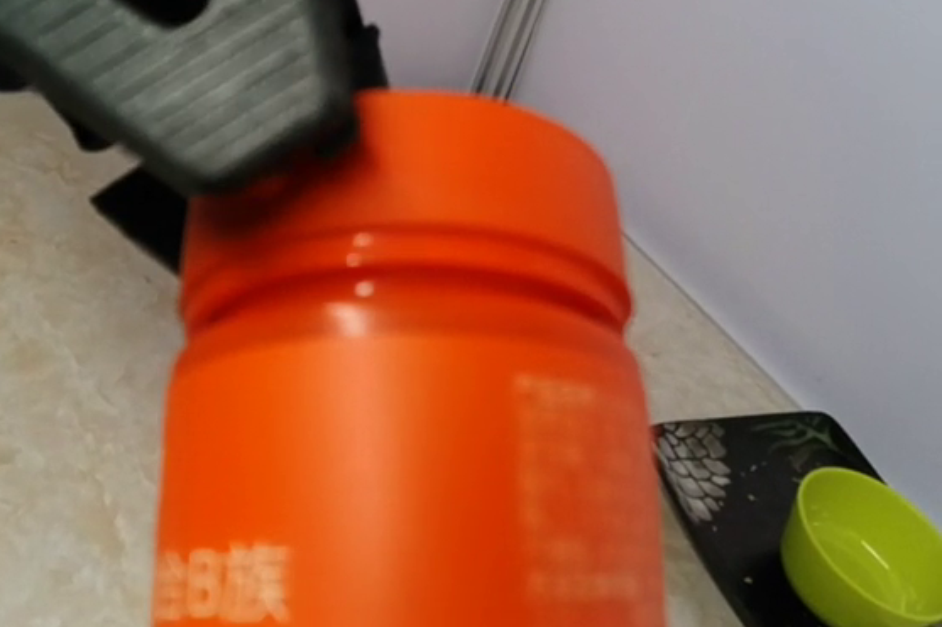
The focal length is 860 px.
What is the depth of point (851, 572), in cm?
47.0
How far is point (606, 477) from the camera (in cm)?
7.1
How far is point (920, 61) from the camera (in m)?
0.569
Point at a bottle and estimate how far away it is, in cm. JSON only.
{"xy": [410, 475], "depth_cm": 6.4}
